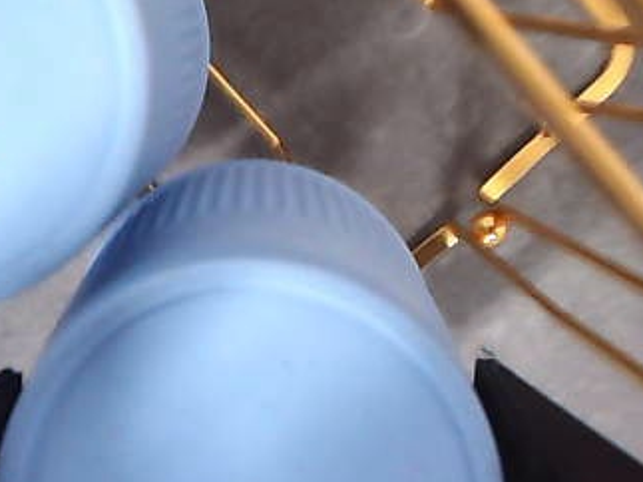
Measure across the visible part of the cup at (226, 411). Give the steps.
True span ≈ 5.1 cm
Endpoints: (14, 411), (482, 411)
Span in the image = 482 - 14 = 468 px
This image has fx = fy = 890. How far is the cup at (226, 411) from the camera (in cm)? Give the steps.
Distance from the camera = focal length × true span / span in the image = 890 × 5.1 / 468 = 9.7 cm
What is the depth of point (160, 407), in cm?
9.7
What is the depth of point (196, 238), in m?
0.106
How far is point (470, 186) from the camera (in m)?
0.257
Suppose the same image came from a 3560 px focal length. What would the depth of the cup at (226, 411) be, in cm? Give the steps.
Distance from the camera = focal length × true span / span in the image = 3560 × 5.1 / 468 = 38.8 cm
